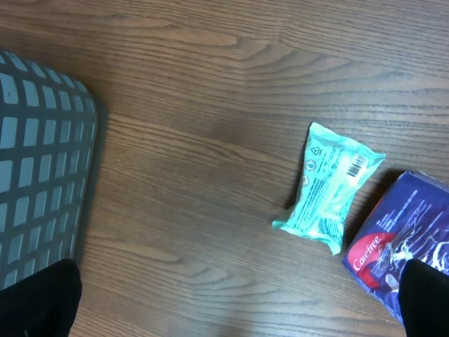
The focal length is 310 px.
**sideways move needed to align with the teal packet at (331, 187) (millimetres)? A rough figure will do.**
right by 105 millimeters

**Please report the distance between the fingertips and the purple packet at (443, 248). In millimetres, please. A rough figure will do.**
~234 millimeters

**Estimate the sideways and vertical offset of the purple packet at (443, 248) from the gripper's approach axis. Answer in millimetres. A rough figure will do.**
right by 173 millimeters and down by 96 millimeters

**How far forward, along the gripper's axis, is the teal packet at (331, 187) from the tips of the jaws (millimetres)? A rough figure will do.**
~216 millimeters

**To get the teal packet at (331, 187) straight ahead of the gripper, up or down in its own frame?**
down

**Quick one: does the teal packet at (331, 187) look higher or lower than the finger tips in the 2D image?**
higher

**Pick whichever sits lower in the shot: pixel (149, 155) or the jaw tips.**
the jaw tips

